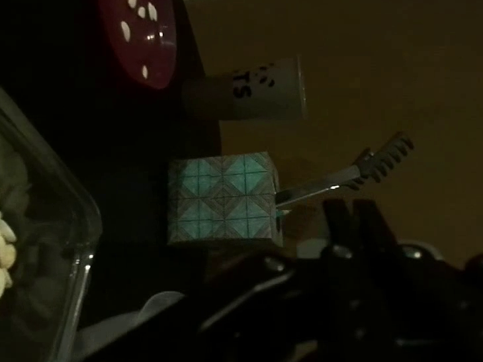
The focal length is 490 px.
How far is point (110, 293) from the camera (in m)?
0.447
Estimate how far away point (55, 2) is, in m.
0.389
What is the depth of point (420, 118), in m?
0.869
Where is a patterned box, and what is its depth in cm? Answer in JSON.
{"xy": [223, 186], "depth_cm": 59.2}
